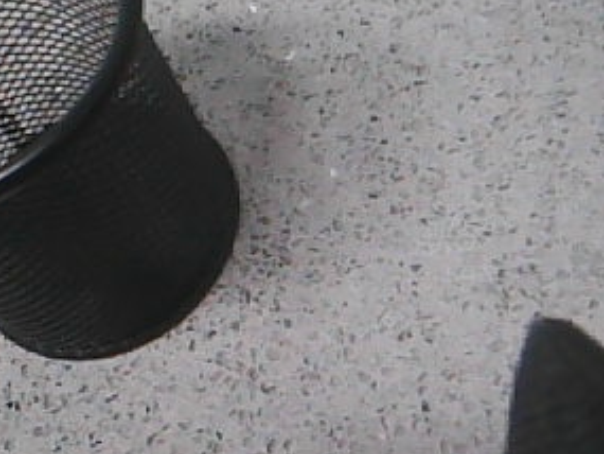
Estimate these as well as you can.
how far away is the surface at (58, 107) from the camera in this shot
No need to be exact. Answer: 12 inches
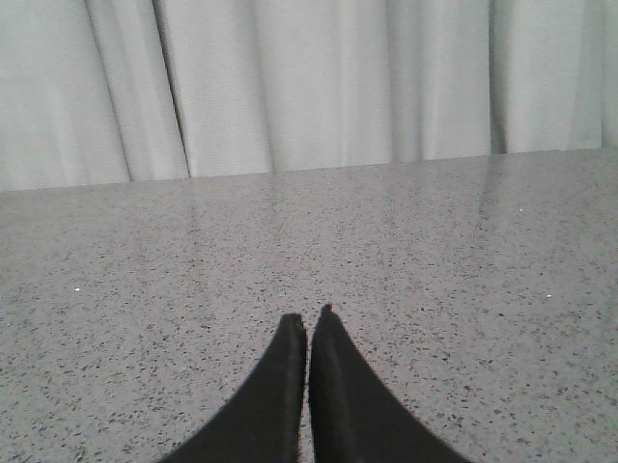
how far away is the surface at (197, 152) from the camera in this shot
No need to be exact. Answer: 23 inches
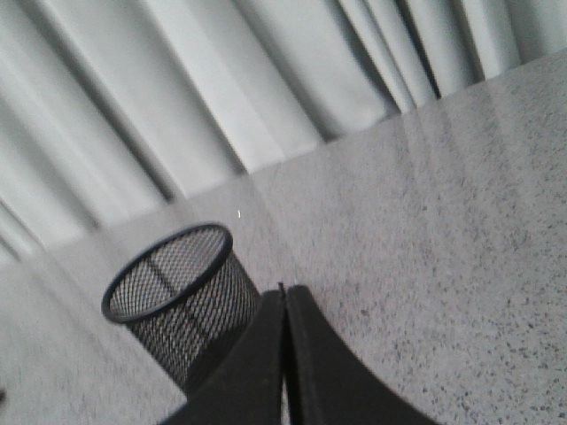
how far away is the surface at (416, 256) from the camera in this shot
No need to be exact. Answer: 13 inches
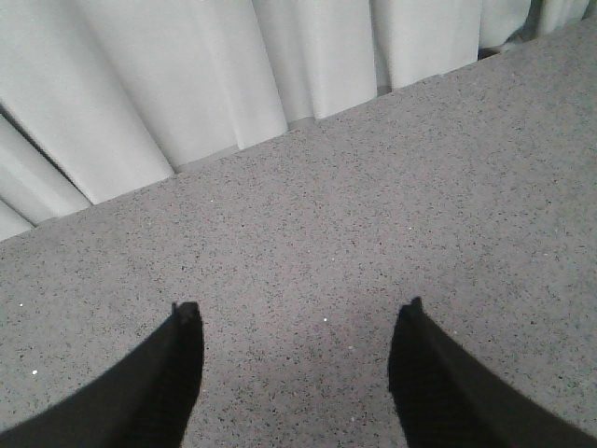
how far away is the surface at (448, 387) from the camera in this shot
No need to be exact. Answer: 3 inches
